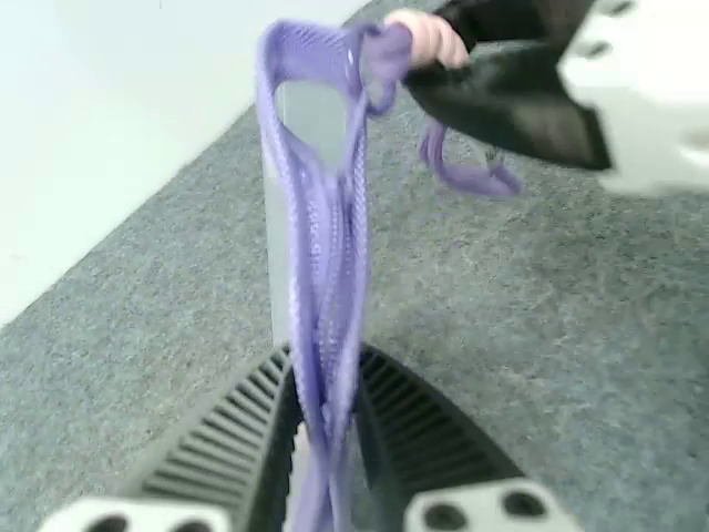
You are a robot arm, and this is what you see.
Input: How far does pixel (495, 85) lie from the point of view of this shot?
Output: 0.132 metres
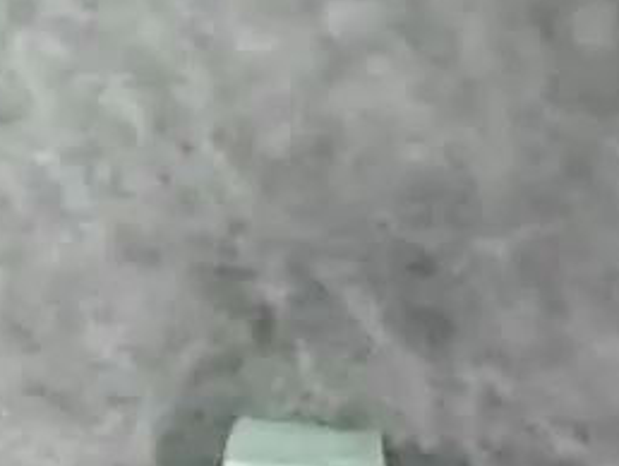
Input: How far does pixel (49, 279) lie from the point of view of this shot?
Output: 0.118 metres
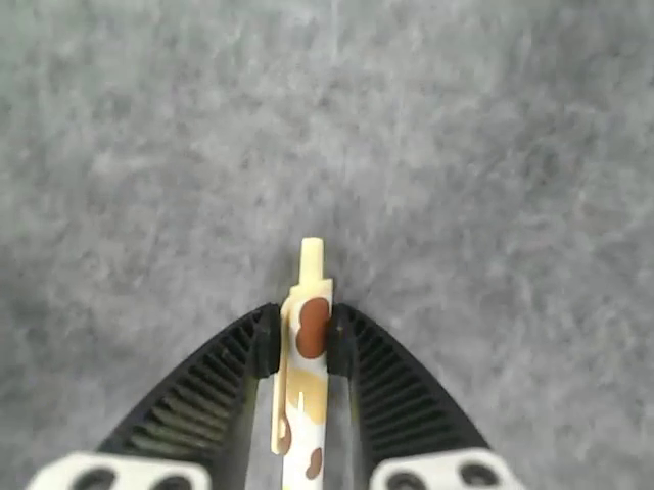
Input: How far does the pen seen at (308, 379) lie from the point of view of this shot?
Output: 0.116 metres
